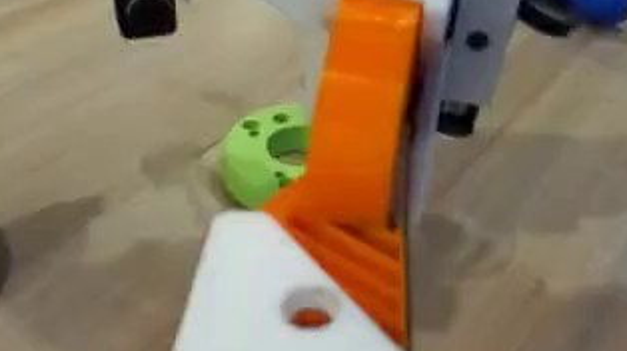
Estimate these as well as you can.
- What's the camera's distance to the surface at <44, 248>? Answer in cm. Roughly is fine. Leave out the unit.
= 39
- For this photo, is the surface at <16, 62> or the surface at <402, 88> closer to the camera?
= surface at <402, 88>
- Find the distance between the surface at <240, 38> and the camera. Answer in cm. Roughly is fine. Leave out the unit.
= 56
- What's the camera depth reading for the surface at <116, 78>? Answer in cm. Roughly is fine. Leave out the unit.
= 51
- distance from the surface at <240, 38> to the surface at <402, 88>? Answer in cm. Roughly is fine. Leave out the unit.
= 42
